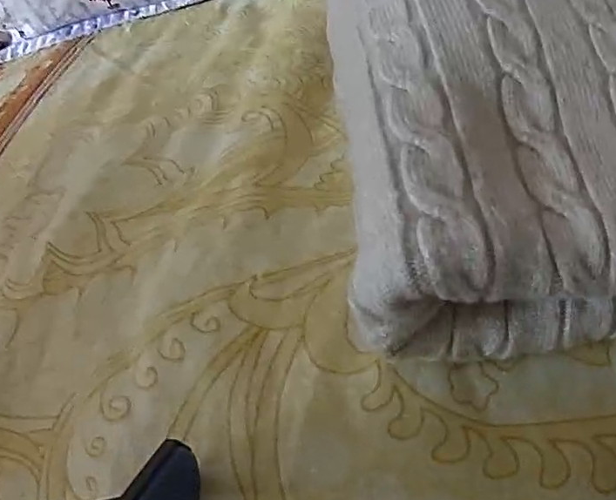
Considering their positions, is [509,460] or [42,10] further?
[42,10]

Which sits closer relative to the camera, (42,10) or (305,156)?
(305,156)

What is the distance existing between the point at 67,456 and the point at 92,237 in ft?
0.261

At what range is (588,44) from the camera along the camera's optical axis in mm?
118

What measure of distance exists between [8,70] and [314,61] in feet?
0.839

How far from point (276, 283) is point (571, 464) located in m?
0.090

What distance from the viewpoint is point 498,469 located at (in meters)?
0.103

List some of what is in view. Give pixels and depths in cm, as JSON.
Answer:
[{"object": "bedspread", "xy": [74, 269], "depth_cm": 17.0}]

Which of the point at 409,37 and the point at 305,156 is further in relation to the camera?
the point at 305,156

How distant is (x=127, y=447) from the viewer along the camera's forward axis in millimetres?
123

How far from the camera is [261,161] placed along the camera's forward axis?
0.186 m

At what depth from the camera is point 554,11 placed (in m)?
0.124

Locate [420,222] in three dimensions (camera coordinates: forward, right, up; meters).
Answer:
(0.100, 0.021, 0.005)

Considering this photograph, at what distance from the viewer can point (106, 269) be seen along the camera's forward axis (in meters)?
0.166

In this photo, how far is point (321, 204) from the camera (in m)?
0.168

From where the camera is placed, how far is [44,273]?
0.564 ft

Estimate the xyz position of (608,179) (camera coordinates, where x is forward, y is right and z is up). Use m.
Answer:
(0.104, 0.065, 0.017)

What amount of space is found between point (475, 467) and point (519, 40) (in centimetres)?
10.4
